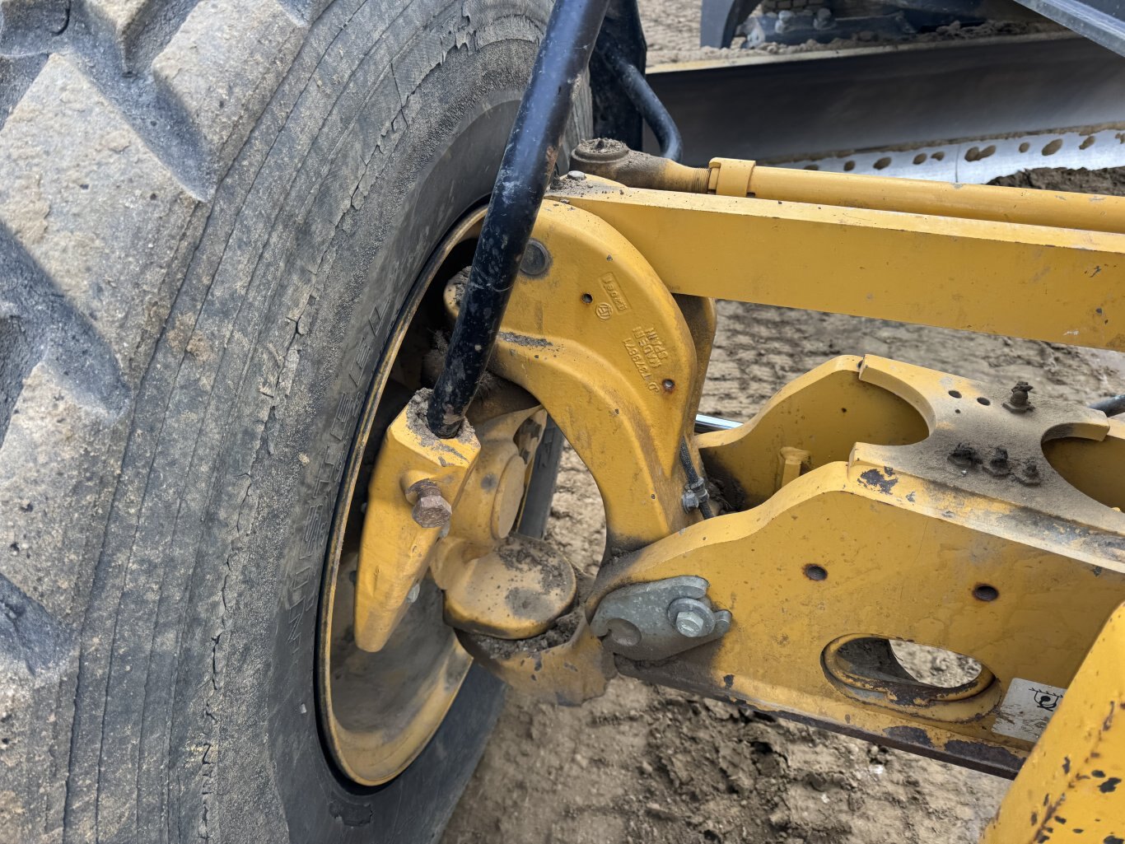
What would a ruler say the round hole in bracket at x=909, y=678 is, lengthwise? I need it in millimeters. 180 millimeters
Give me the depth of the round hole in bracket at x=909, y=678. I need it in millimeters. 1211 millimeters
